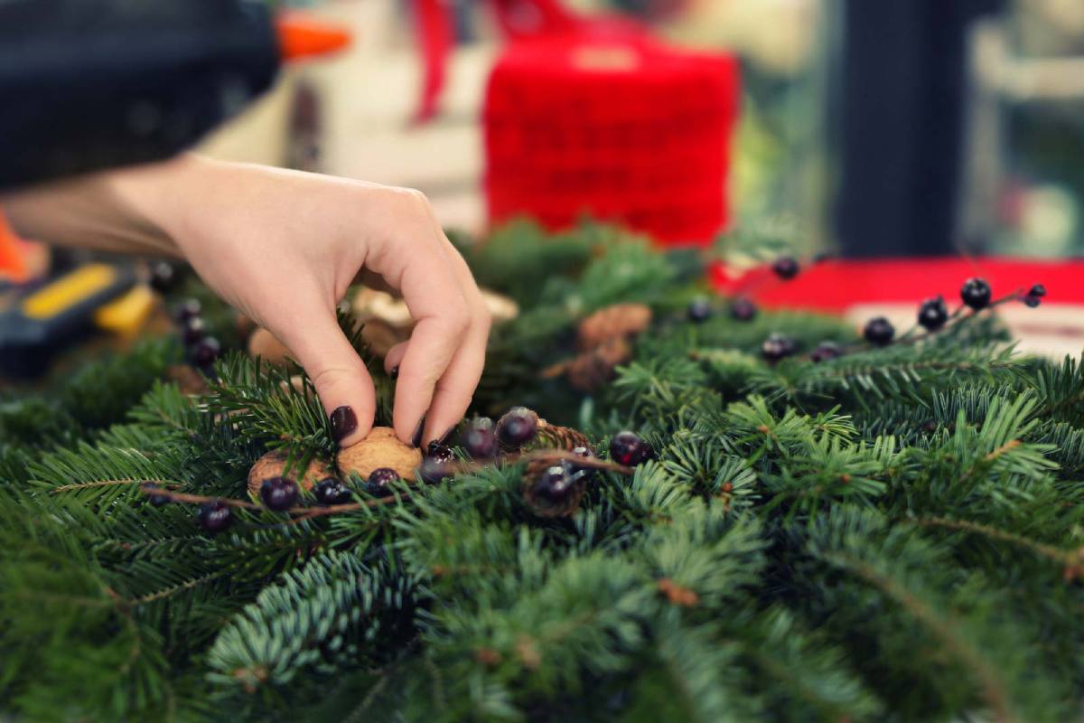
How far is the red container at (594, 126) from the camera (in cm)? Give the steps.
Endpoints: (482, 122), (735, 122)
Real size ≈ 23.2 cm
Size in pixels = 735 - 482 = 253 px
Focal length ≈ 990 px
Distance = focal length · real size / size in pixels = 990 · 23.2 / 253 = 90.8 cm
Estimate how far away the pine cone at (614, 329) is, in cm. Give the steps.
Endpoints: (578, 334), (652, 313)
Real size ≈ 4.4 cm
Size in pixels = √((652 - 578)² + (334 - 313)²) = 77 px
Distance = focal length · real size / size in pixels = 990 · 4.4 / 77 = 56.6 cm
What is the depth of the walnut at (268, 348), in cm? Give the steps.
Endpoints: (248, 339), (290, 354)
Real size ≈ 2.1 cm
Size in pixels = √((290 - 248)² + (354 - 339)²) = 45 px
Distance = focal length · real size / size in pixels = 990 · 2.1 / 45 = 46.2 cm
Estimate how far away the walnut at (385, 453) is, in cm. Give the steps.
Endpoints: (337, 456), (422, 456)
Real size ≈ 3.3 cm
Size in pixels = 422 - 337 = 85 px
Distance = focal length · real size / size in pixels = 990 · 3.3 / 85 = 38.4 cm
